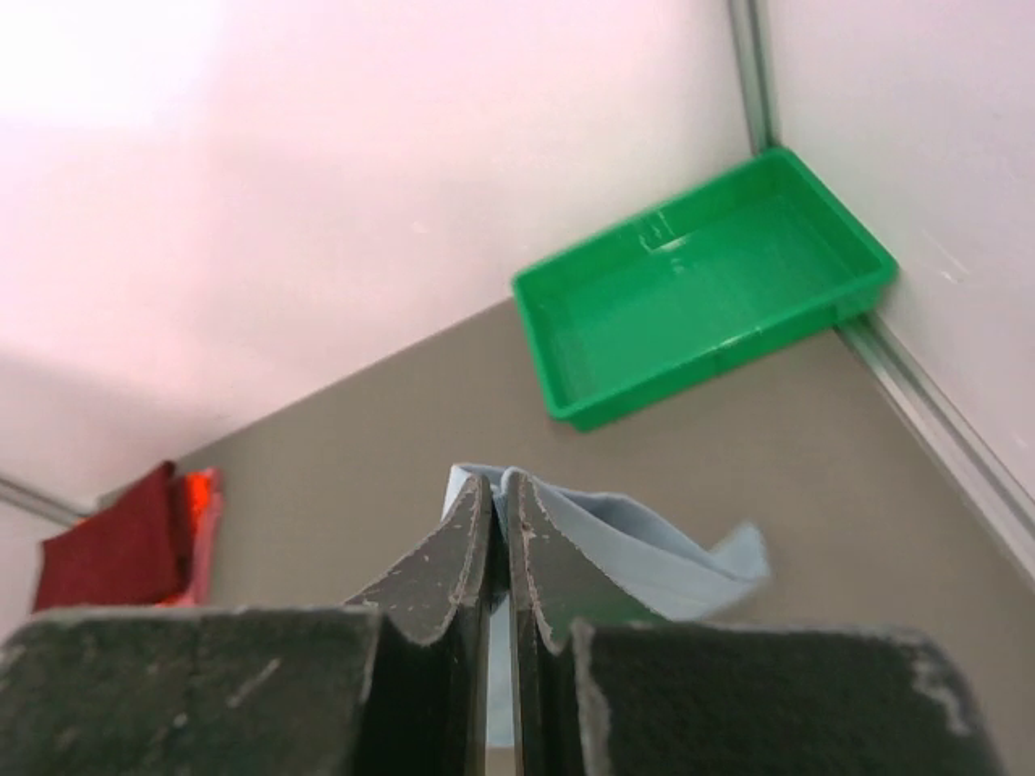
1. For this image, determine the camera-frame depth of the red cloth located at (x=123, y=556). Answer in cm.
I'd estimate 86.1 centimetres.
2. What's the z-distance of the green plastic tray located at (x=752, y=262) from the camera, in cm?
I'd say 75.8 centimetres.
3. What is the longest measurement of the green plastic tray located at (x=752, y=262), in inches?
About 14.6 inches.
